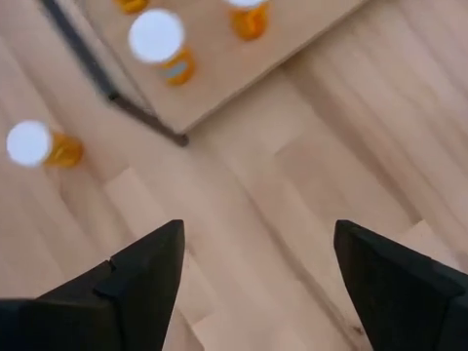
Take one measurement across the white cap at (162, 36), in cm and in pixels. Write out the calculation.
Real span: about 4.7 cm
Edge pixels: (129, 36), (184, 36)
Apparent span = 184 - 129 = 55 px
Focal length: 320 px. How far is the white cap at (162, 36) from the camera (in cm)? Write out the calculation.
Depth = focal length * real span / apparent span = 320 * 4.7 / 55 = 27.3 cm
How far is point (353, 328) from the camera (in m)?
0.340
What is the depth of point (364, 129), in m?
0.351
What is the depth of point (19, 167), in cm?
38.4
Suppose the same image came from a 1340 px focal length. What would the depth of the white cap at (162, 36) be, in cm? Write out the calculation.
Depth = focal length * real span / apparent span = 1340 * 4.7 / 55 = 114.5 cm
